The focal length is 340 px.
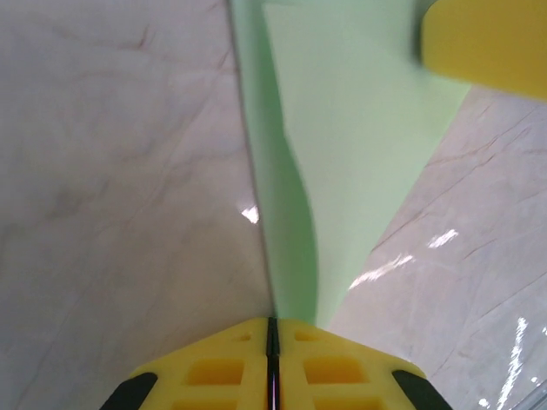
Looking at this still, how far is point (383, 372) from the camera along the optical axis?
61 millimetres

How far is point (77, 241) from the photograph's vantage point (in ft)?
0.213

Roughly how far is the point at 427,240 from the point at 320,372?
6.4 centimetres

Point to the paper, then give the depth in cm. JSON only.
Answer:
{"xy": [344, 128], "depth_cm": 8.4}

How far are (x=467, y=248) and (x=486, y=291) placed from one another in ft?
0.102

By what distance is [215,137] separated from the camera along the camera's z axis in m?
0.071

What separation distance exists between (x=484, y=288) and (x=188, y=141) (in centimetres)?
13.5

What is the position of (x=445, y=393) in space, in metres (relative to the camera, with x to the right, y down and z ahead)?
(0.078, 0.086, 0.154)

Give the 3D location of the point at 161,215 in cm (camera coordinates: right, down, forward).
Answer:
(-2.3, 0.2, 7.1)

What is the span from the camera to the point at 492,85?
0.072 m

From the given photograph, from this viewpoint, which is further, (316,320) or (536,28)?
(316,320)

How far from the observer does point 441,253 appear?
0.389 feet

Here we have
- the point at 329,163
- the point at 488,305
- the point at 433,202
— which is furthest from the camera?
the point at 488,305

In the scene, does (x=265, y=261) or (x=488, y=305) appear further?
(x=488, y=305)

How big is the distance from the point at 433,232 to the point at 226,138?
0.079 meters

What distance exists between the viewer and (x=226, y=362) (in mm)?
69

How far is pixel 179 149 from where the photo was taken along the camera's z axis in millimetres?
68

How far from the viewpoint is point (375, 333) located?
0.116m
